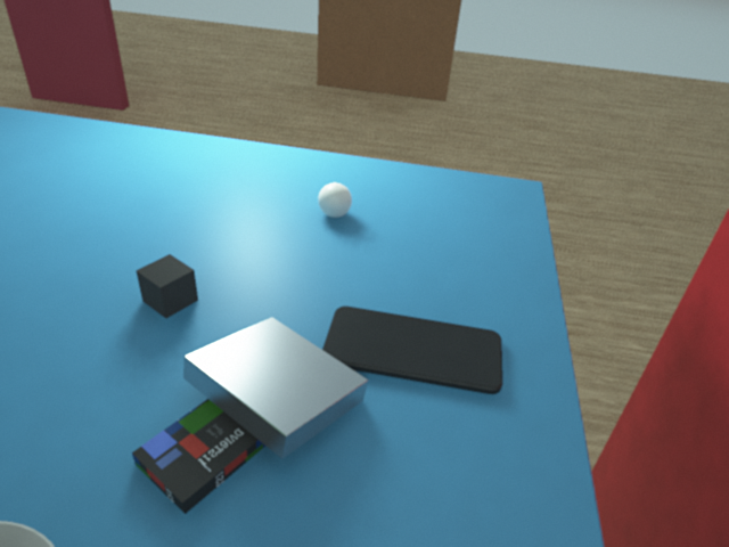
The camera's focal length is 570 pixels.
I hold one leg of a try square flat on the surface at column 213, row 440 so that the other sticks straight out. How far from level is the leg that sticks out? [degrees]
90
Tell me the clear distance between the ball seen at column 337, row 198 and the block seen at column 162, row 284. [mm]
188
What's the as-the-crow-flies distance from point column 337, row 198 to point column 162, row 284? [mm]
229
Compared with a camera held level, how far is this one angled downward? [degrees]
37
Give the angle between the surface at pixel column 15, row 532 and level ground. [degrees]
89
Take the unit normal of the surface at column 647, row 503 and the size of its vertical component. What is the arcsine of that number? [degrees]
0
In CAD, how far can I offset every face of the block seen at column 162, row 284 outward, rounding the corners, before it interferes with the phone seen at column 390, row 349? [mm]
130
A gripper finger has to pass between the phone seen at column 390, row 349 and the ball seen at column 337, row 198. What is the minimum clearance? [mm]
156
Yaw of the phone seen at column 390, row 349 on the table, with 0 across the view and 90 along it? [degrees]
10
